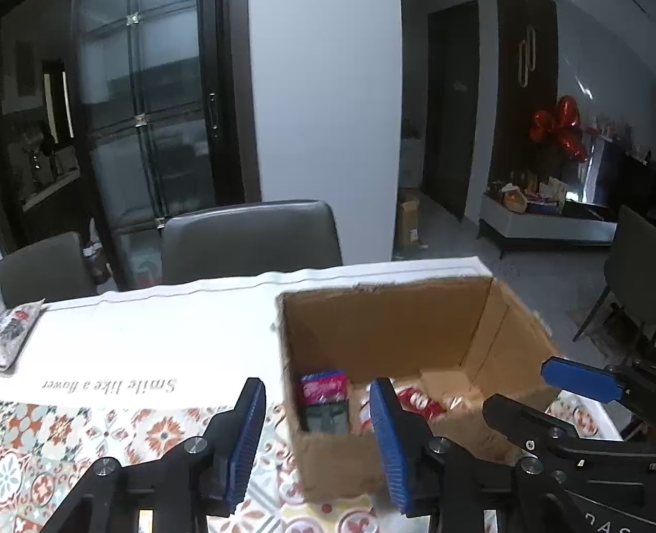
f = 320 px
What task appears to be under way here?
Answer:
It looks like packets are being put into or taken out of a cardboard box.
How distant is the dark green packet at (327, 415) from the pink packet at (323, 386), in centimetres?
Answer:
3.8
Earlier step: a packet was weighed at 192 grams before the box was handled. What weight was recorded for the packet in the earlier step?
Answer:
192 grams
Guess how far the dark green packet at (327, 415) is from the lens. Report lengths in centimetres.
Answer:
28.7
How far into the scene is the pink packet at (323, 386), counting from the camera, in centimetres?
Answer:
31.9
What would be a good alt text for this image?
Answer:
Robot grippers beside an open box of packets on a dining table.
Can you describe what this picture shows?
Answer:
Black gripper jaws with blue pads reach over a table with a patterned cover, where an open cardboard box holds a few colourful packets, with chairs and a living area behind.
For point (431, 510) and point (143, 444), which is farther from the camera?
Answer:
point (143, 444)
